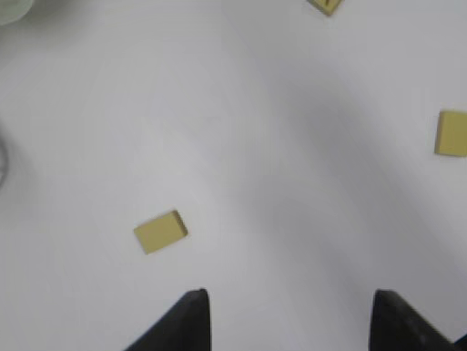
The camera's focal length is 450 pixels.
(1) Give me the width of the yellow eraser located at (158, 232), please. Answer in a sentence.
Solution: The span of the yellow eraser located at (158, 232) from edge to edge is 2.1 centimeters.
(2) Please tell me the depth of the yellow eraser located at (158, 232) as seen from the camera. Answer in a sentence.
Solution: In this image, the depth of the yellow eraser located at (158, 232) is roughly 32.9 centimeters.
